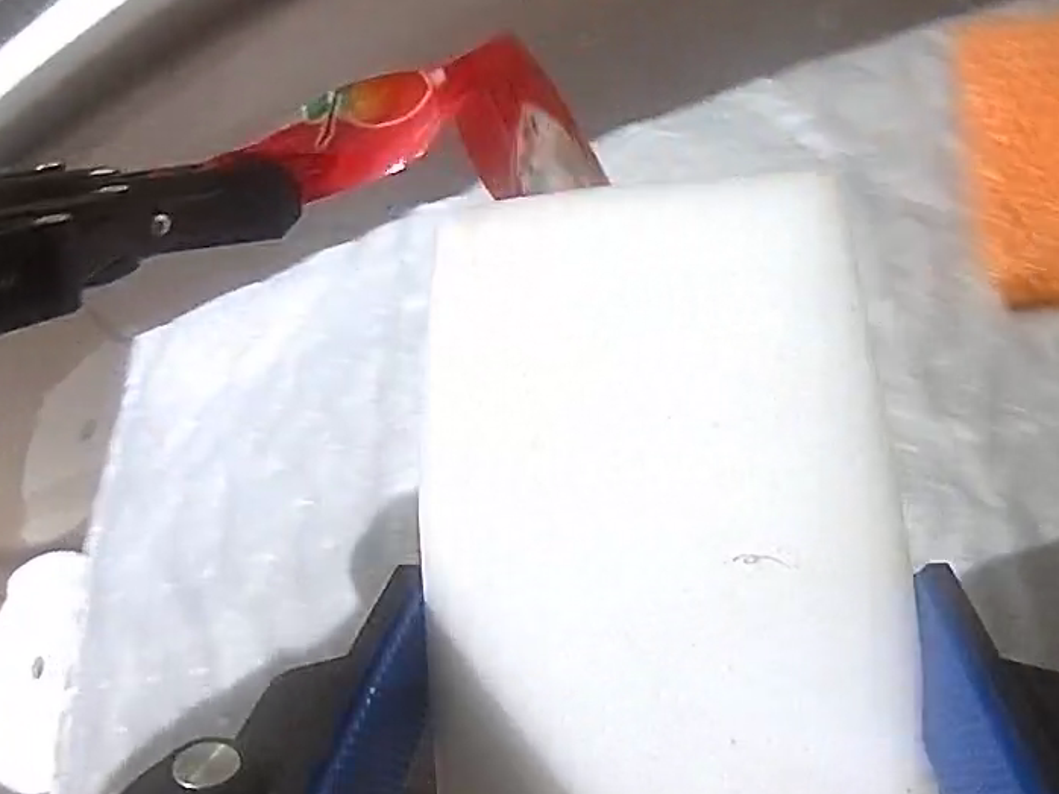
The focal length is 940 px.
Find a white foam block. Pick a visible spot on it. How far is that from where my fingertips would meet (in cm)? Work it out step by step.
Where the fingertips would meet: at (677, 605), depth ≈ 12.9 cm
White foam block: at (672, 521), depth ≈ 11.3 cm
Forward = object depth - fingertip depth = 11.3 - 12.9 = -1.6 cm
Right of the fingertips ≈ -0.1 cm
Down from the fingertips ≈ -1.5 cm
Straight-line distance = √(forward² + right² + down²) = √((-1.6)² + (-0.1)² + (-1.5)²) = 2.2 cm
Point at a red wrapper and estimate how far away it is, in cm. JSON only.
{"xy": [430, 119], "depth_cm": 22.7}
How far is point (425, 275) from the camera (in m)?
0.411
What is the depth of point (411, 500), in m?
0.343
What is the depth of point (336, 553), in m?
0.343
